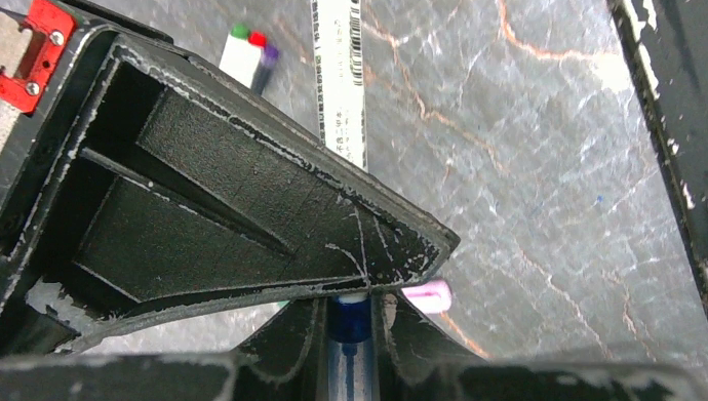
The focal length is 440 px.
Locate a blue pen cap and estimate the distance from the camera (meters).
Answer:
(351, 323), 0.111 meters

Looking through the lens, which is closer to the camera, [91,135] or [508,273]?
[91,135]

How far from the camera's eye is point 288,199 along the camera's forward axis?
103 millimetres

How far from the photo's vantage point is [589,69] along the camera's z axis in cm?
24.1

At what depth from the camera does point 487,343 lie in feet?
1.119

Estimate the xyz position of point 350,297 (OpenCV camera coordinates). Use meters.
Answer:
(-0.001, 0.025, 0.112)

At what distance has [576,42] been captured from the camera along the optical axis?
237mm

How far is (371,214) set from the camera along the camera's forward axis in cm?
10.3

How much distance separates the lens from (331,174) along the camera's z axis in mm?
100

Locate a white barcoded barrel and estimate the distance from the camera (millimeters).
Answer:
(339,67), 109 millimeters

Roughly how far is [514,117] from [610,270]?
0.120 meters

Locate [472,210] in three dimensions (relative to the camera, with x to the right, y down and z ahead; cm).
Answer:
(8.0, 0.7, 29.9)

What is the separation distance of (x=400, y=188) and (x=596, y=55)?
5.53 inches

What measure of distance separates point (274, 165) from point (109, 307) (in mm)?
53

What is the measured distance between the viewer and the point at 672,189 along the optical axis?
0.251 meters

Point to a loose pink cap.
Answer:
(429, 294)

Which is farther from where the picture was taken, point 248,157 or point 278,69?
point 278,69

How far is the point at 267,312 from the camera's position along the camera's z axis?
1.347 ft

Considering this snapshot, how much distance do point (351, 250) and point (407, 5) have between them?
200mm

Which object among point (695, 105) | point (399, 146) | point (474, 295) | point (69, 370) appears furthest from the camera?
point (474, 295)
